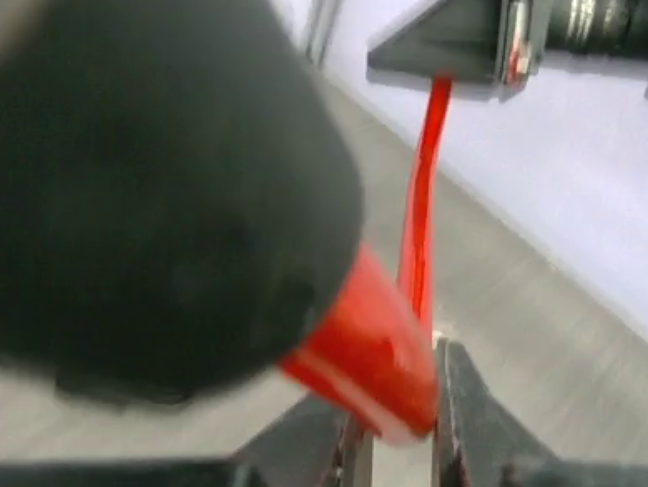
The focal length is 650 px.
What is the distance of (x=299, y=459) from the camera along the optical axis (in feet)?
0.262

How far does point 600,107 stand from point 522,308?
240 mm

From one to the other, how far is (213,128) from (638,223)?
752 mm

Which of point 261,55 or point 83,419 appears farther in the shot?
point 83,419

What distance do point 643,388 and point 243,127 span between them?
677 millimetres

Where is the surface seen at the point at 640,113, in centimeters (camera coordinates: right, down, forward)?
(33.6, -13.9, 66.4)

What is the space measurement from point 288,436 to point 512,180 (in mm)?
756

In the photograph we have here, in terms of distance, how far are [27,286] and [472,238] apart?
27.64 inches

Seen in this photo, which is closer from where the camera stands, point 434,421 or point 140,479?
point 140,479

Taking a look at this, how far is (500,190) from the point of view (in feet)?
2.639

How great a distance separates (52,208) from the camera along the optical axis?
0.043 meters

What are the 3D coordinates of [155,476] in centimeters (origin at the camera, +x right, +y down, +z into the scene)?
(-0.9, 1.2, 3.5)

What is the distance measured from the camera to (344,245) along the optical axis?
61 millimetres

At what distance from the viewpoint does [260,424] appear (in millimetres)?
491

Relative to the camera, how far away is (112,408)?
473 mm

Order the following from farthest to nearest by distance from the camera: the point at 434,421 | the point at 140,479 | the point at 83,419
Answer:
the point at 83,419 → the point at 434,421 → the point at 140,479

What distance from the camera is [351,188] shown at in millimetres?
62

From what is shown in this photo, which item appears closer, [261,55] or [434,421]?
[261,55]

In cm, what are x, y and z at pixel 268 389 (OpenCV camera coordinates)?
(-4.3, 11.5, 51.5)

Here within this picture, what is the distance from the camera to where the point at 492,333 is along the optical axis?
2.037 feet

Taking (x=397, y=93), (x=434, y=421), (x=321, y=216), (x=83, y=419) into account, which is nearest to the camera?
(x=321, y=216)

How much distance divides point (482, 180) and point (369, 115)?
0.168 meters

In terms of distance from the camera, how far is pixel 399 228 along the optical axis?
0.701 m
